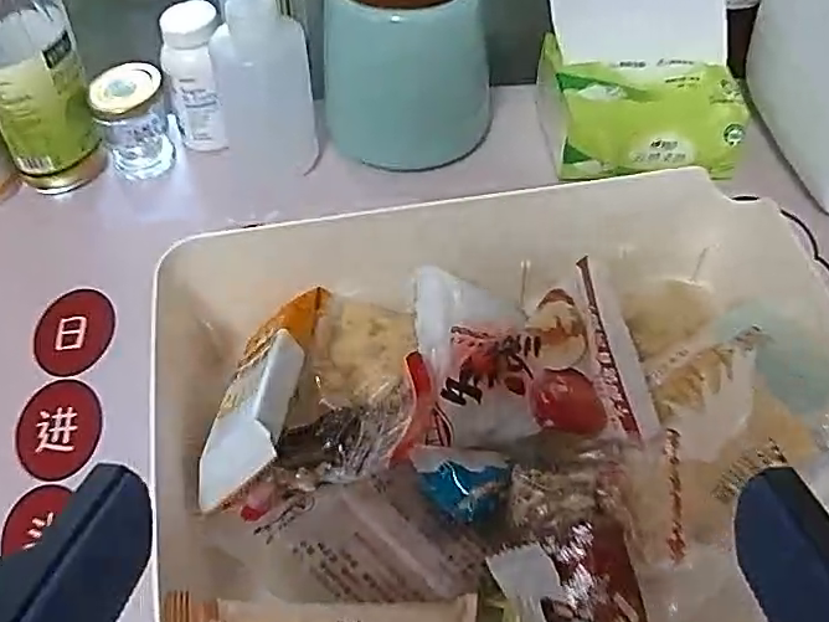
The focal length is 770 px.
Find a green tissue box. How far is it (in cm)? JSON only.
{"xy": [608, 116], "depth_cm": 45.9}
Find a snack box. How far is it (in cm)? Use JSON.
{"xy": [657, 227], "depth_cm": 40.8}
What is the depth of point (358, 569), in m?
0.285
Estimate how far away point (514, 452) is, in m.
0.325
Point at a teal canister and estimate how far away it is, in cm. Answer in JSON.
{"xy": [401, 4], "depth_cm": 41.7}
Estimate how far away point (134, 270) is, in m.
0.451
